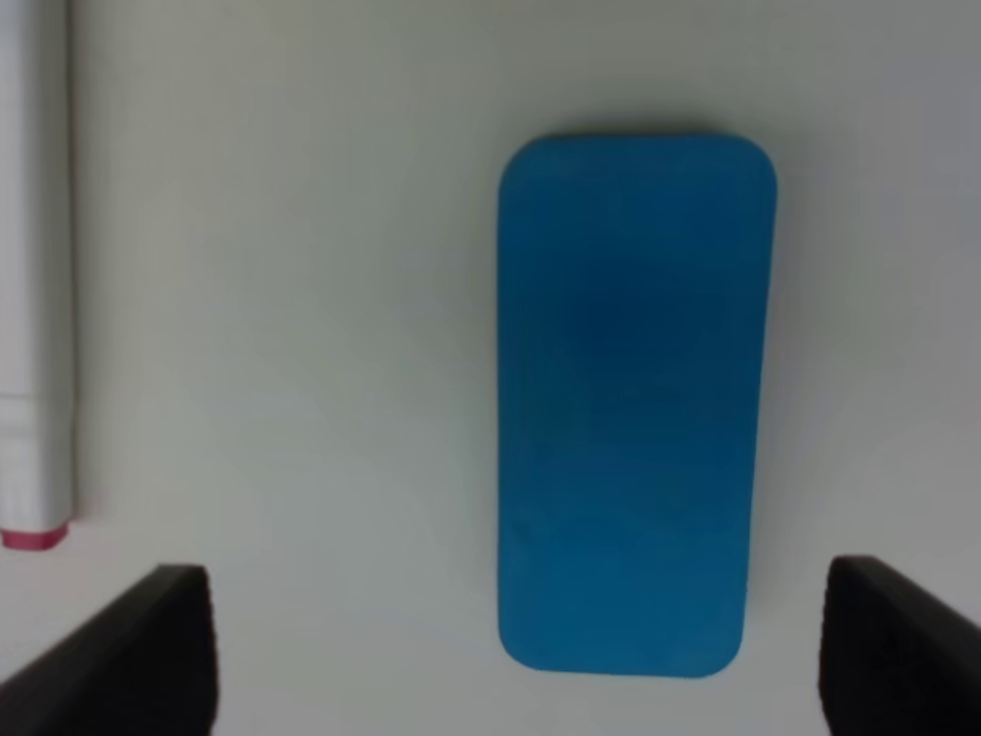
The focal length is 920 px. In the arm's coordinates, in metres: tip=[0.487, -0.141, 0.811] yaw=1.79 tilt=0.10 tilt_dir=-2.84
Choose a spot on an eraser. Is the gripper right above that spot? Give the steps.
Eraser: at (636, 397)
Going straight down, the gripper lands at: (515, 438)
Gap right in the picture ≈ 0.022 m
Gap up in the picture ≈ 0.008 m
Picture right, in the arm's axes = (cos(yaw), sin(yaw)) = (cos(1.79), sin(1.79)) = (-0.217, 0.976)
Picture up, in the arm's axes = (-sin(yaw), cos(yaw)) = (-0.976, -0.217)
Move = gap right × picture right + gap up × picture up = 0.022 × (-0.217, 0.976) + 0.008 × (-0.976, -0.217) = (-0.013, 0.020) m
Target = tip + move = (0.487, -0.141) + (-0.013, 0.020) = (0.474, -0.121) m
Length of the move = √((-0.013)² + 0.020²) = 0.024 m
Lined up (within 0.02 m)? 0.024 ≥ 0.02, so no
